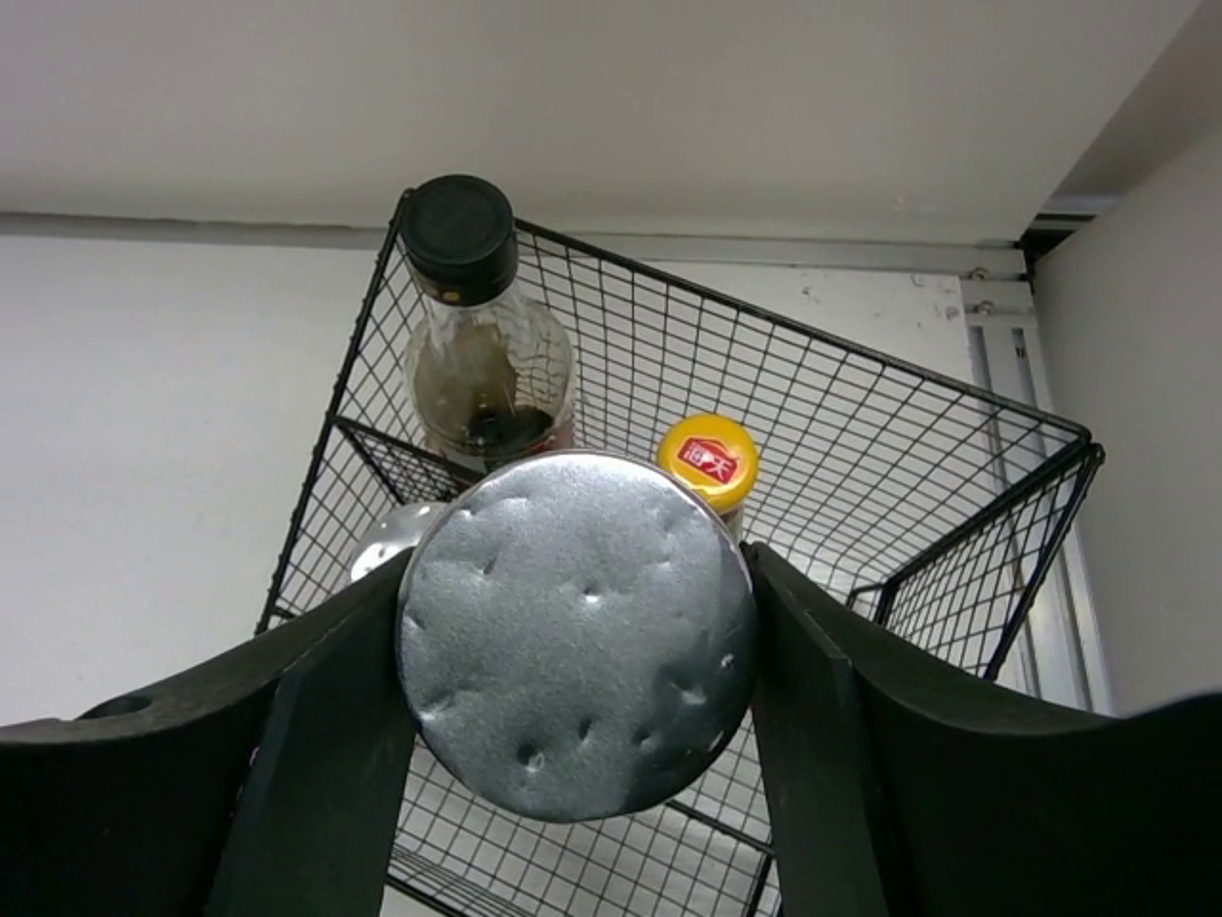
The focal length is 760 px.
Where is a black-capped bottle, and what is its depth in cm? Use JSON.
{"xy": [489, 354], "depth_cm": 25.4}
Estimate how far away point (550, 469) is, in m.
0.117
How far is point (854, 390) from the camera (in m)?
0.508
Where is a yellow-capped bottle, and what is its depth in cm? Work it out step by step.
Position in the image: (707, 449)
Edge pixels: (677, 424), (749, 492)
Span in pixels = sqrt((749 - 677)^2 + (492 - 424)^2) = 99 px
True span: about 3.2 cm
Depth = focal length * true span / span in pixels = 760 * 3.2 / 99 = 24.6 cm
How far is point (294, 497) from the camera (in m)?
0.477
